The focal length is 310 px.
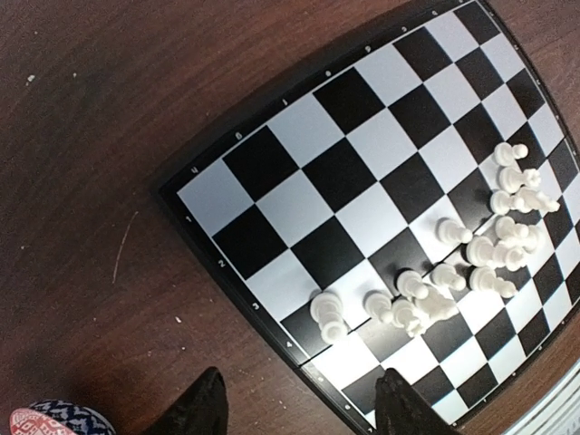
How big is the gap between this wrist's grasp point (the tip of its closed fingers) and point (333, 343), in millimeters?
76

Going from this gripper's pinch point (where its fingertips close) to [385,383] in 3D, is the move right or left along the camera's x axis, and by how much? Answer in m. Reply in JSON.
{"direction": "right", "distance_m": 0.025}

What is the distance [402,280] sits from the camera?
17.0 cm

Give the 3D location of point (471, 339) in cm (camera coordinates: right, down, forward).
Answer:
(12.1, 7.9, 18.0)

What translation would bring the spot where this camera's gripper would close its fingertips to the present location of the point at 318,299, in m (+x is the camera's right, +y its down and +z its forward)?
(0.010, -0.011, 0.077)

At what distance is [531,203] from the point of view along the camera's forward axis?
0.158m

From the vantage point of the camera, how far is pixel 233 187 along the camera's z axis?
0.167m

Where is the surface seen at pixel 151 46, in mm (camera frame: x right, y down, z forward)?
(-103, -126, 172)

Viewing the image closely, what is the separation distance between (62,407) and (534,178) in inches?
14.12

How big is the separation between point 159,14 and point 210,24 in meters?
0.044

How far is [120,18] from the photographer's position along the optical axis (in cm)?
16.8

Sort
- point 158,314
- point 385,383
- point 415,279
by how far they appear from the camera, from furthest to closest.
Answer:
point 158,314 > point 415,279 > point 385,383

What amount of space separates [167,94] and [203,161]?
0.061 meters

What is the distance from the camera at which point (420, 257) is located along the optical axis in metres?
0.173

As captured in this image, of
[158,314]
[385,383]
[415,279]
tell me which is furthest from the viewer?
[158,314]

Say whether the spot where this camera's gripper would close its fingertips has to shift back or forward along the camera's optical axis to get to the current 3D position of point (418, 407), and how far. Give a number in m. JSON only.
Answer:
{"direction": "back", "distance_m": 0.029}

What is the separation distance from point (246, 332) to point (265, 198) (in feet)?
0.295

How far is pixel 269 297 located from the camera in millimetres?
173

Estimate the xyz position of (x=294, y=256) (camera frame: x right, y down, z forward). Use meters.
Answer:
(-0.002, 0.017, 0.171)

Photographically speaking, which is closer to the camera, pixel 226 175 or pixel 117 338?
pixel 226 175

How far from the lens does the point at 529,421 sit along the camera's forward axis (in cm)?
21.2

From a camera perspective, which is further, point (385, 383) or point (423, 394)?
point (423, 394)

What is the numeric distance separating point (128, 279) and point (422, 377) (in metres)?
0.214

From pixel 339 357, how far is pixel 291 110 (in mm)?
151

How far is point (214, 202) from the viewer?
16.7cm

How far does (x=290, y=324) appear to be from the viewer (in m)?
0.175
